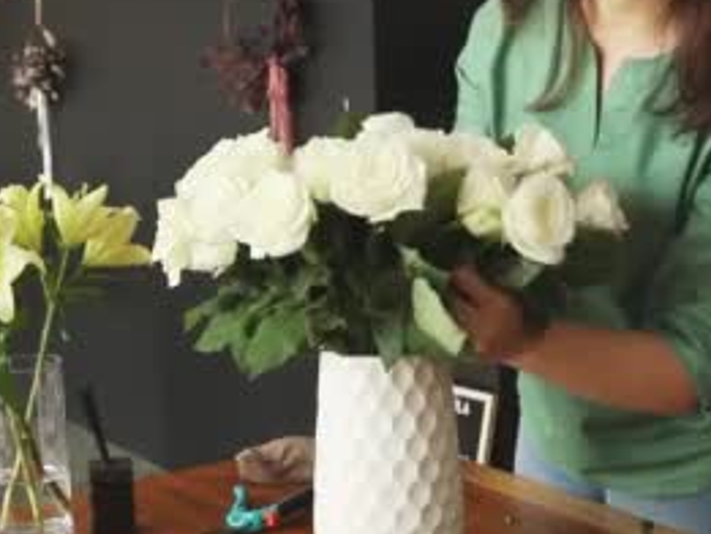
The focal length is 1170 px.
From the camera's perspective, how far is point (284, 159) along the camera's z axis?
0.93m

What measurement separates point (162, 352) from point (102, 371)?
59 centimetres

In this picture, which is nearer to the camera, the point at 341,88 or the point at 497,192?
the point at 497,192

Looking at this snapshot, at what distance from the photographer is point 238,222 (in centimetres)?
87

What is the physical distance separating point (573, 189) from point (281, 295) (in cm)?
28

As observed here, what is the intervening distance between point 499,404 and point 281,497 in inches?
21.7

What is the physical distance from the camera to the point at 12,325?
1113 mm

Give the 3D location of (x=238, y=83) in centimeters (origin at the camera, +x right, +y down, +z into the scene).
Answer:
(-32, -50, 318)

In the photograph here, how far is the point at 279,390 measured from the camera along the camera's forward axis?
3331 mm

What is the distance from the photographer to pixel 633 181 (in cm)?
122

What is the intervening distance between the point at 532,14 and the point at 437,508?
606 millimetres

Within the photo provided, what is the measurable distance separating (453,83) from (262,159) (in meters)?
2.10

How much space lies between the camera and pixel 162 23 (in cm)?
370

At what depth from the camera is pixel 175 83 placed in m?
3.66

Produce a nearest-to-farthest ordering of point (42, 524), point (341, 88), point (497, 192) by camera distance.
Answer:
point (497, 192) → point (42, 524) → point (341, 88)

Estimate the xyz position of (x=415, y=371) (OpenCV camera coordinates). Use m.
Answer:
(0.05, 0.08, 0.95)

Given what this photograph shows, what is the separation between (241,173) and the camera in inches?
35.6

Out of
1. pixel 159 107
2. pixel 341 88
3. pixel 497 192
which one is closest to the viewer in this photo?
pixel 497 192

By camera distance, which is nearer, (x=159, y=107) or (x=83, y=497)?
(x=83, y=497)

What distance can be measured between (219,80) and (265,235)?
2.64 meters

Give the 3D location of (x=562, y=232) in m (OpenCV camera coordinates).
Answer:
(0.15, -0.03, 0.86)

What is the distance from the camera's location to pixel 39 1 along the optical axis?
15.2 feet

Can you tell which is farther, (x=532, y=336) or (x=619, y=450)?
(x=619, y=450)
